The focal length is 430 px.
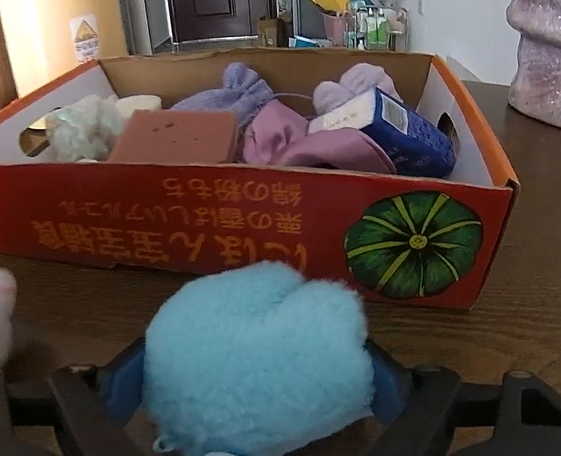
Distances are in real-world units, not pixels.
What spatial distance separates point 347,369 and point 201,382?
0.04 metres

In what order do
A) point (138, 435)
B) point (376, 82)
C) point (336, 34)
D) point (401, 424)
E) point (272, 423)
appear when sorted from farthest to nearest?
point (336, 34) > point (376, 82) > point (138, 435) > point (272, 423) > point (401, 424)

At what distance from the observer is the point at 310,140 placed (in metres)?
0.21

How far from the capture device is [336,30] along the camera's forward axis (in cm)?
233.9

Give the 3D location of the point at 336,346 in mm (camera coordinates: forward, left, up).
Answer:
(123, -17, -35)

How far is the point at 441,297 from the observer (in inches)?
7.48

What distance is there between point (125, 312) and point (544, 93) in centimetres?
45.8

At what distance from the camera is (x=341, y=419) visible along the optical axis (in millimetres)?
118

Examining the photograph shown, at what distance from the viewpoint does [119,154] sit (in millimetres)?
241

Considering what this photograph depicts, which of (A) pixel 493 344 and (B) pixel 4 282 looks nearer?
(B) pixel 4 282

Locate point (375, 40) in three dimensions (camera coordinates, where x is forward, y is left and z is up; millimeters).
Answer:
(1763, -434, 842)

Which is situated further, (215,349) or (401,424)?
(215,349)

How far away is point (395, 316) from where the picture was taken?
19.5 centimetres

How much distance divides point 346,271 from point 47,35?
0.39 metres

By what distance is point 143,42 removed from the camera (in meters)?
3.77

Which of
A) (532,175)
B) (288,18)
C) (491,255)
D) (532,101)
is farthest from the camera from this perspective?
(288,18)

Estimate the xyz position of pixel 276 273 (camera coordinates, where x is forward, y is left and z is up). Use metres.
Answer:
(0.151, 0.001, -0.016)

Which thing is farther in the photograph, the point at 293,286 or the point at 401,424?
the point at 293,286

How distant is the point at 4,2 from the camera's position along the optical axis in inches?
13.64

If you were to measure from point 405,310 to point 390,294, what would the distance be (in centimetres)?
1.3

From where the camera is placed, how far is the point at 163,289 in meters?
0.21

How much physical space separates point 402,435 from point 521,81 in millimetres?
475

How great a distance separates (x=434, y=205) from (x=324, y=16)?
2.72 meters
